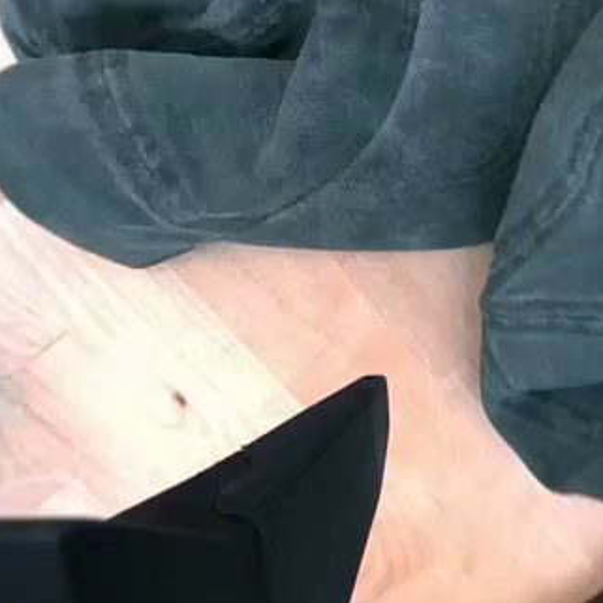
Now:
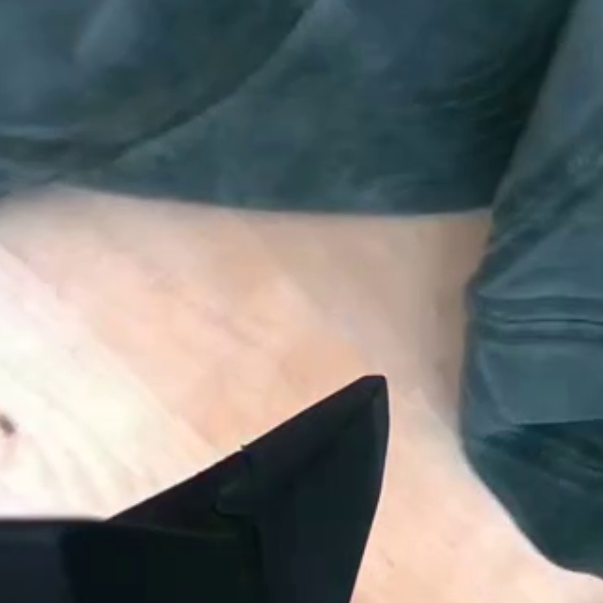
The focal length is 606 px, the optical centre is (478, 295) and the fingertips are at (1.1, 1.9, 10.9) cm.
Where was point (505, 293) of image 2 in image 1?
[505, 299]
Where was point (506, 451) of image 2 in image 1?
[515, 412]
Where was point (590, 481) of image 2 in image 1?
[579, 436]
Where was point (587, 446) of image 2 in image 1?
[574, 409]
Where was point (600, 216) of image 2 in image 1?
[562, 245]
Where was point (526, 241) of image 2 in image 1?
[516, 264]
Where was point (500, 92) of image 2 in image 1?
[494, 169]
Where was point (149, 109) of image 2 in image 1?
[285, 196]
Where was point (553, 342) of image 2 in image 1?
[540, 332]
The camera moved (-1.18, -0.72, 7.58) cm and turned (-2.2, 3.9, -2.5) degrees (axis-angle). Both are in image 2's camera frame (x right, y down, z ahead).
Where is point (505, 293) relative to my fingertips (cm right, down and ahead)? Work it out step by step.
Same point in image 1: (505, 299)
Lens distortion: small
With the camera's turn undone = (505, 299) rotated by (2.2, -3.9, 2.5) degrees = (464, 276)
Shift in x = 464 - 505 = -41 px
Pixels from centre = 464 - 478 = -14 px
Depth = (focal length × move right - pixels from centre × move ahead) / shift = (606 × (-1.18) - (-14) × 7.58) / (-41) = (-715.08 - (-106.12)) / (-41) = -608.96 / (-41) = 14.9 cm
Right of the camera = (x - centre x) × depth / focal length = (505 - 478) × 14.9 / 606 = 0.7 cm
Down from the camera = (y - centre y) × depth / focal length = (293 - 295) × 14.9 / 606 = 0.0 cm
Offset = (right, down, depth) - fingertips = (0.7, 0.0, 14.9) - (1.1, 1.9, 10.9) = (-0.4, -1.9, 4.0) cm
Between the fingers? no
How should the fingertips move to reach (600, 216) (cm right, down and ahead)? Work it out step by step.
Same point in image 1: (562, 245)
Lens distortion: small
With the camera's turn undone = (562, 245) rotated by (2.2, -3.9, 2.5) degrees = (523, 225)
Shift in x = 523 - 600 = -77 px
Pixels from centre = 523 - 478 = 45 px
Depth = (focal length × move right - pixels from centre × move ahead) / shift = (606 × (-1.18) - 45 × 7.58) / (-77) = (-715.08 - 341.1) / (-77) = -1056.18 / (-77) = 13.7 cm
Right of the camera = (x - centre x) × depth / focal length = (600 - 478) × 13.7 / 606 = 2.8 cm
Down from the camera = (y - centre y) × depth / focal length = (216 - 295) × 13.7 / 606 = -1.8 cm
Offset = (right, down, depth) - fingertips = (2.8, -1.8, 13.7) - (1.1, 1.9, 10.9) = (1.7, -3.7, 2.8) cm
Between the fingers? no
